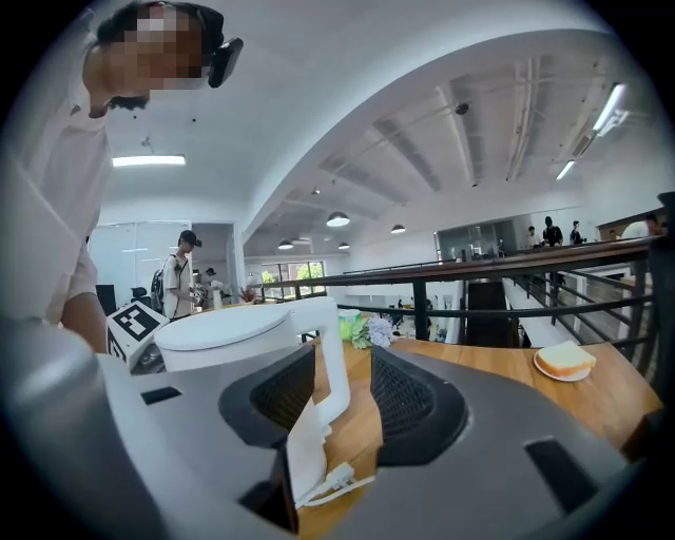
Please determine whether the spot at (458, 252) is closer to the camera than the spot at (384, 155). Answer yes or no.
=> No.
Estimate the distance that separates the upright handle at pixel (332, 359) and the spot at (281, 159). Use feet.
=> ~8 feet.
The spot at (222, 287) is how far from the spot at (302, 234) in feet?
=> ~15 feet.
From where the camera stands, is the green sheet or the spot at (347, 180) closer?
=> Not visible.
